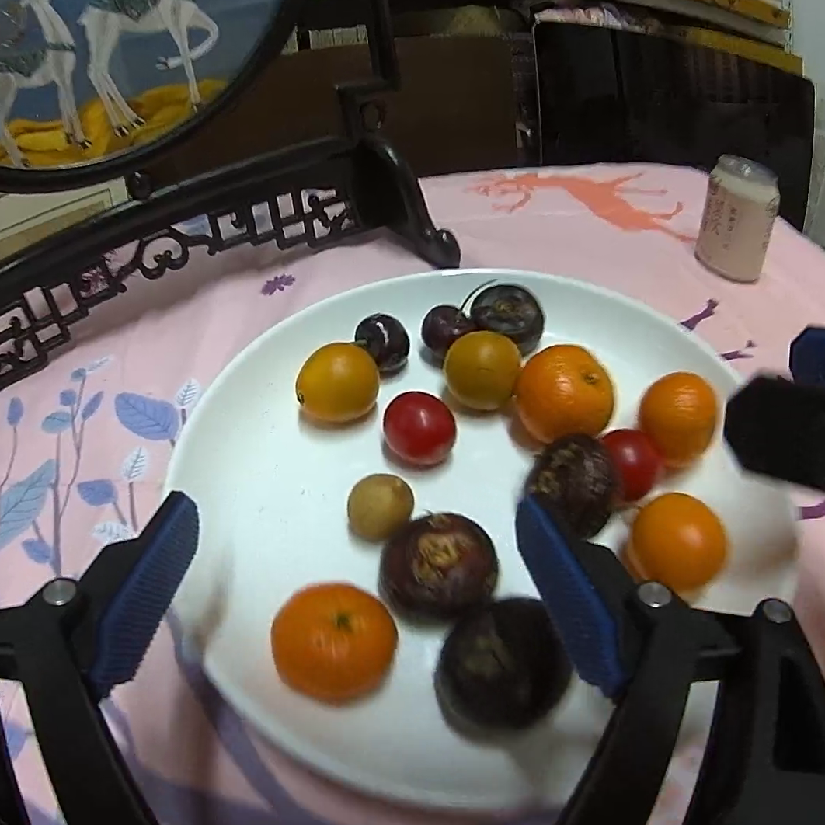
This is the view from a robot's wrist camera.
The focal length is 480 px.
Operator: If this picture were projected onto a screen, which side would the can @ (736,221) be on for the audience in front: left or right?
Options: left | right
Robot: right
Operator: A sideways reach starts at the dark wrinkled fruit @ (436,565) and ends at the can @ (736,221). Which image direction is that, right or left?
Options: left | right
Robot: right
